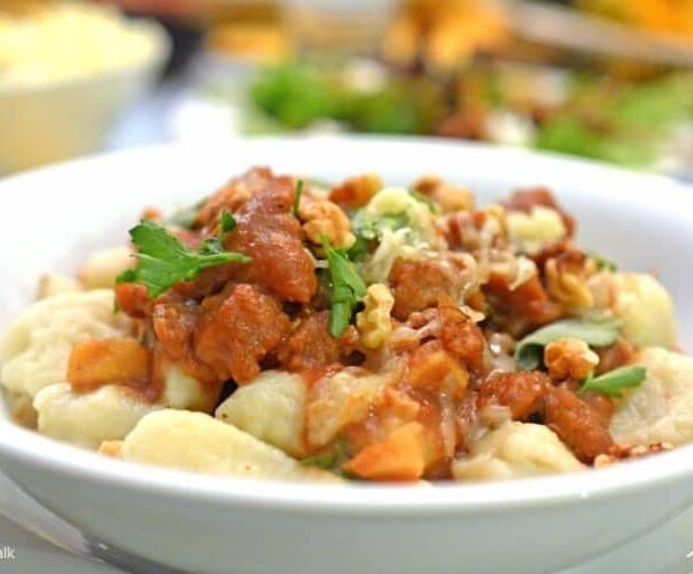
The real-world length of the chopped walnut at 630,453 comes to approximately 1.5 centimetres.
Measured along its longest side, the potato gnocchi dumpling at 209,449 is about 4.1 centimetres.
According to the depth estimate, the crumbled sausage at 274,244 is 34.1 centimetres from the camera.
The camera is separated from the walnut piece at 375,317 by 33.6 centimetres.
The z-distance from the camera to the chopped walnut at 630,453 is 32.1 centimetres.
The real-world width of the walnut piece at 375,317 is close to 0.7 centimetres.
